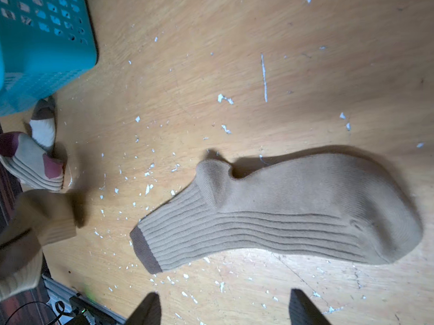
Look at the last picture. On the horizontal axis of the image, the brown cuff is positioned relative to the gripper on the left.
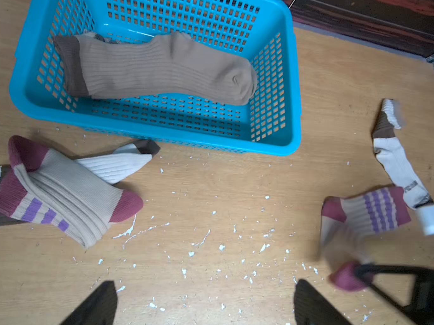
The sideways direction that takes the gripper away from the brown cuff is right.
